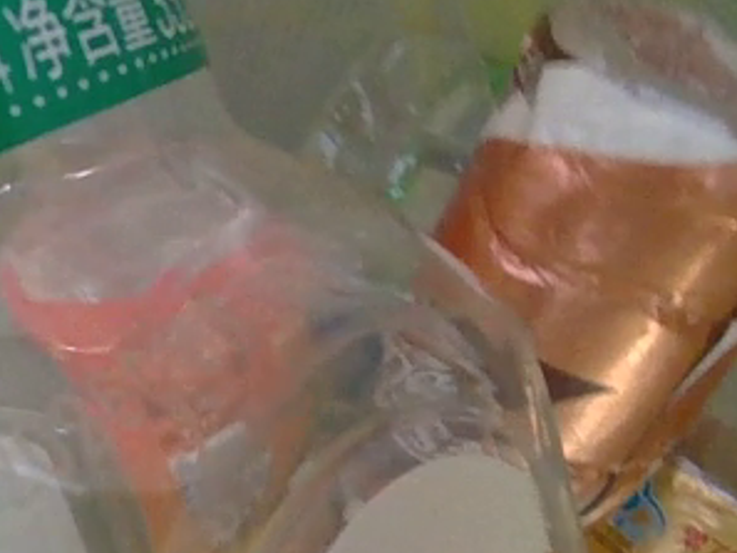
- est. distance the surface at x=594, y=266 to the surface at x=338, y=1 (centimeters): 9.6
- camera-to-surface at x=594, y=266 distance (centimeters): 14.8
- est. distance the surface at x=336, y=102 to the surface at x=564, y=291 (centimeters): 10.6
- deeper object, the surface at x=564, y=291 vs the surface at x=336, y=102: surface at x=336, y=102
- viewer distance to the surface at x=586, y=393 (centimeters): 15.6
